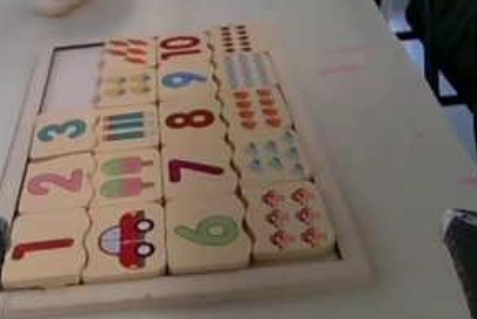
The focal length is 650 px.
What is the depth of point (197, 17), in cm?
38.8
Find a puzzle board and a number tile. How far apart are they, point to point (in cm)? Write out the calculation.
Puzzle board: at (169, 177), depth ≈ 25.4 cm
Number tile: at (58, 184), depth ≈ 25.7 cm
Offset across the image ≈ 4.4 cm
Depth offset = 25.7 − 25.4 = 0.3 cm
Total distance = √(offset across the image² + depth offset²) = √(4.4² + 0.3²) = 4.4 cm
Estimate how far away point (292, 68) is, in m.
0.328
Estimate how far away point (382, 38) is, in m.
0.344
